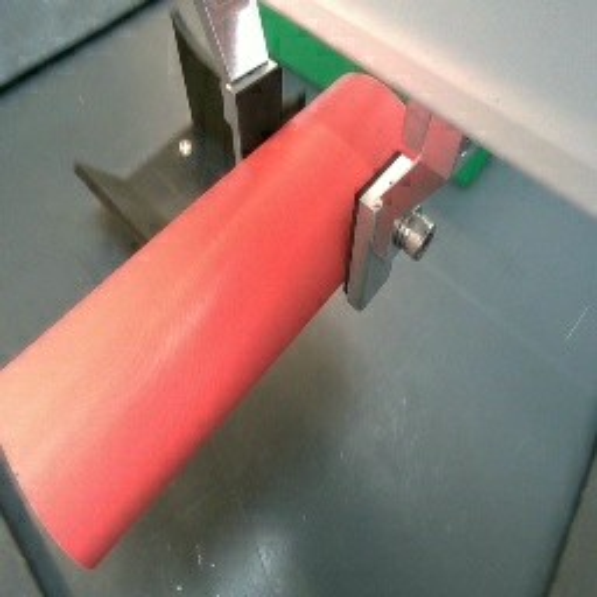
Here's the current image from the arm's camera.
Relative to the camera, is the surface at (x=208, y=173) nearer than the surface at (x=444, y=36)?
no
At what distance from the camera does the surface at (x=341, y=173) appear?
13.4cm
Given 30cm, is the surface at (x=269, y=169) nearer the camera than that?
yes
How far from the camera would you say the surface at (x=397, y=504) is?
18.7cm
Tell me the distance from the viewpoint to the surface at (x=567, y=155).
5.8cm
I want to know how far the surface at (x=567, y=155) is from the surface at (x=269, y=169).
9.3cm
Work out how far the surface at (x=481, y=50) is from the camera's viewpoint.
6.1cm
